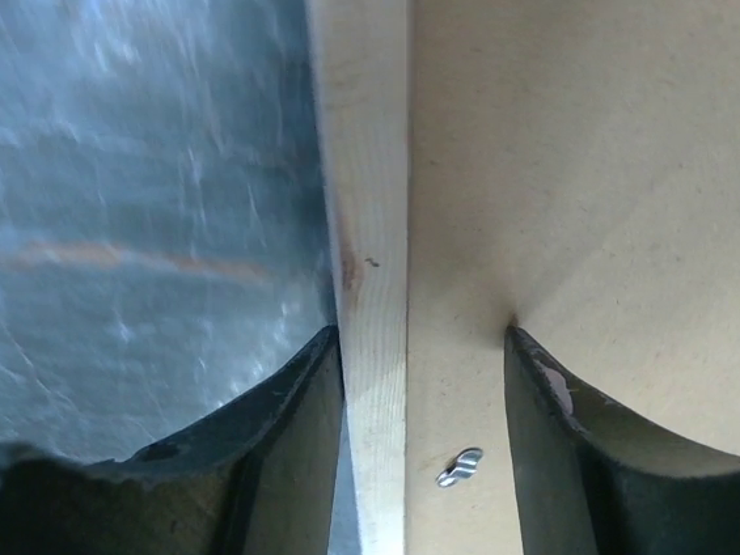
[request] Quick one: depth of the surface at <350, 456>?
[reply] 182 millimeters
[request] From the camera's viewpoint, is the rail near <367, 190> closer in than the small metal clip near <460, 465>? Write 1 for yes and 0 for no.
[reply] 1
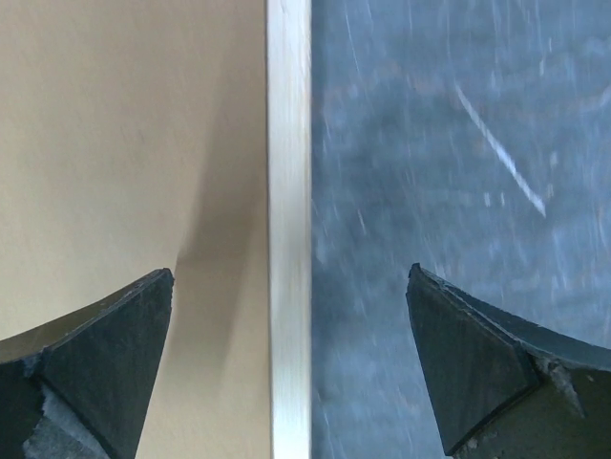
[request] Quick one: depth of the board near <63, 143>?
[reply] 158 millimeters
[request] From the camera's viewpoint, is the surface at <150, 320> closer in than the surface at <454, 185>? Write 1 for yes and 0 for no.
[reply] 1
